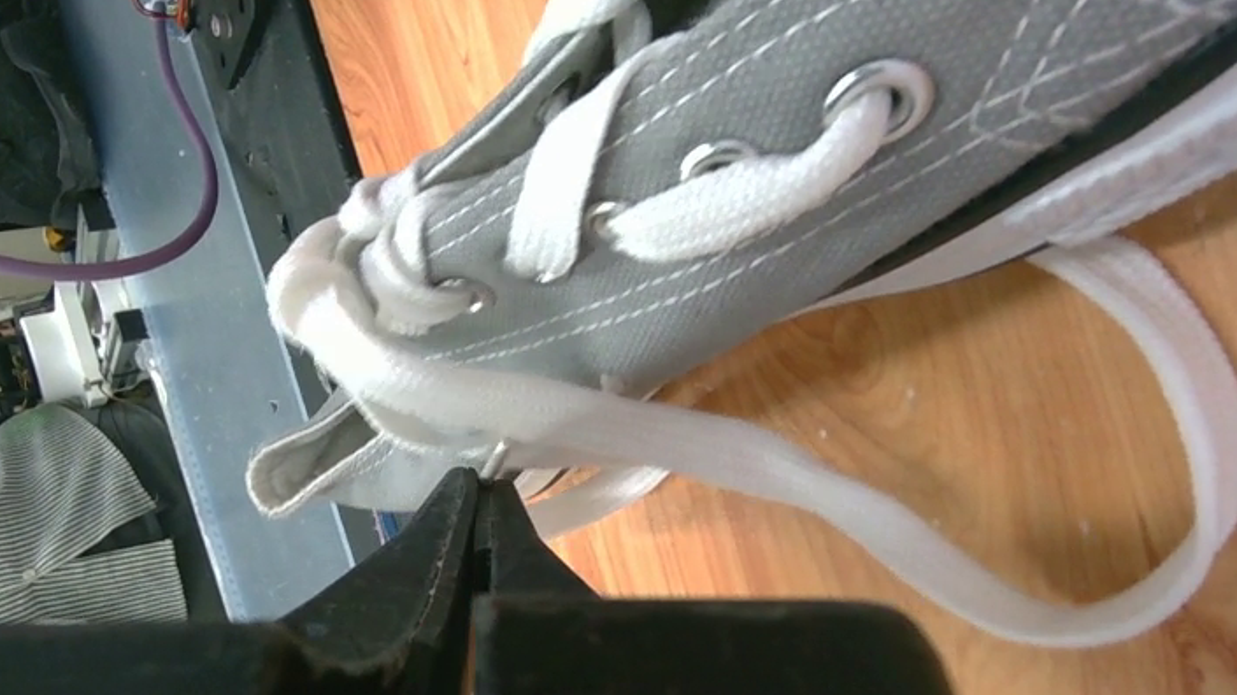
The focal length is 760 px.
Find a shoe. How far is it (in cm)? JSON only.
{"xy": [762, 151], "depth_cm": 7.9}
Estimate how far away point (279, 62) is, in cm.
30.9
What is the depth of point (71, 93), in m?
0.63
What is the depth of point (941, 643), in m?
0.13
